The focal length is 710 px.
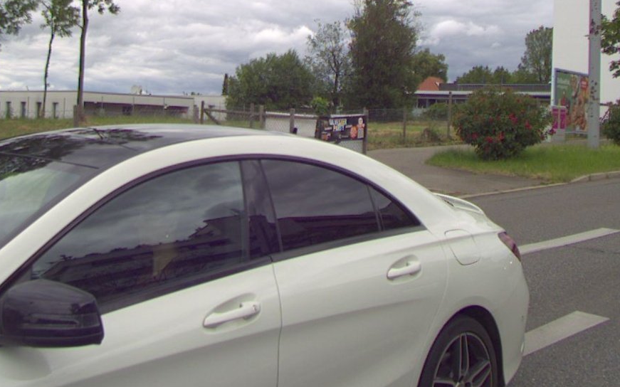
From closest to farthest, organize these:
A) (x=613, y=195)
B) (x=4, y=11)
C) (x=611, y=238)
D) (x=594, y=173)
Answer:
(x=611, y=238) → (x=613, y=195) → (x=594, y=173) → (x=4, y=11)

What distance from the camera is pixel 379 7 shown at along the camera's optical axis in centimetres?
5882

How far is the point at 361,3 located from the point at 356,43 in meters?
3.62

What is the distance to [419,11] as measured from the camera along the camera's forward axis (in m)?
65.4

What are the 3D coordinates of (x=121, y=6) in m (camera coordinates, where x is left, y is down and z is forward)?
(8.76, -8.28, 31.34)

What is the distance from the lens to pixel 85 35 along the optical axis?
104 feet

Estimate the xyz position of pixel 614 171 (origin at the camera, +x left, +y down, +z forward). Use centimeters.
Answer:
(-711, -58, 1777)

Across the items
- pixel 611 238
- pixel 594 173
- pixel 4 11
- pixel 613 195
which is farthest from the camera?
pixel 4 11

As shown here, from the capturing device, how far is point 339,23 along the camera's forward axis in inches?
2352

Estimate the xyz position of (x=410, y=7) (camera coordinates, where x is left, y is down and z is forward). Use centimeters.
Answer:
(-933, -1684, 6640)

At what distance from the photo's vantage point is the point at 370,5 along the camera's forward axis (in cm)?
5872

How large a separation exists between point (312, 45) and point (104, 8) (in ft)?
104

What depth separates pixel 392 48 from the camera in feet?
192

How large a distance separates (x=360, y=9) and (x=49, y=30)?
3051 centimetres

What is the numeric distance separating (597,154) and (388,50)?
41.0 meters

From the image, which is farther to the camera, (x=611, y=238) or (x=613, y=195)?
(x=613, y=195)

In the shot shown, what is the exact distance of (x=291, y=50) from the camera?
57.0 m

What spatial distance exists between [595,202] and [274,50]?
1791 inches

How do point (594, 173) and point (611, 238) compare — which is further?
point (594, 173)

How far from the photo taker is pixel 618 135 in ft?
83.6

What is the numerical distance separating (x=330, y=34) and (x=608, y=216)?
50.3 metres

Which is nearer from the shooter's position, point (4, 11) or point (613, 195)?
point (613, 195)

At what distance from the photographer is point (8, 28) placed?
121 feet
